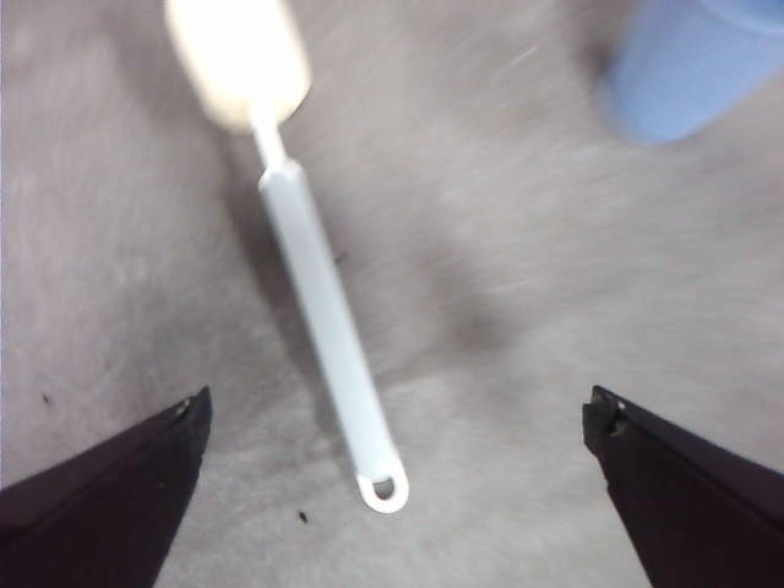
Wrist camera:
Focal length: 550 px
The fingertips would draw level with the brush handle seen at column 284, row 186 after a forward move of 6 inches.
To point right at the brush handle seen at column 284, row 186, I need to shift 2 inches left and 1 inch up.
